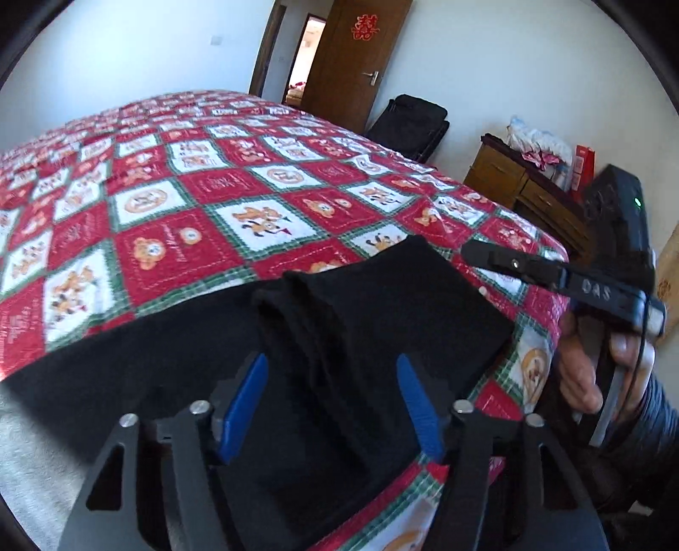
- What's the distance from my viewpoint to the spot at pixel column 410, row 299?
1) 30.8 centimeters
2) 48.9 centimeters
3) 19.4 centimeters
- 3
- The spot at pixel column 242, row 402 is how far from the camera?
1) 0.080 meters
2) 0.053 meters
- 1
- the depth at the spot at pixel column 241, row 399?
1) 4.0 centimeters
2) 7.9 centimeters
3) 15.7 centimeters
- 2
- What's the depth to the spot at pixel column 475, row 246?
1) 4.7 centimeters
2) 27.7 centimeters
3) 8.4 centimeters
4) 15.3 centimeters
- 4
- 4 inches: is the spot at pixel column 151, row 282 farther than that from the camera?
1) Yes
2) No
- 1
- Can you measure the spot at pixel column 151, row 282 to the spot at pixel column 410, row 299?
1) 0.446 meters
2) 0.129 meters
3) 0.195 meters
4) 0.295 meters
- 3
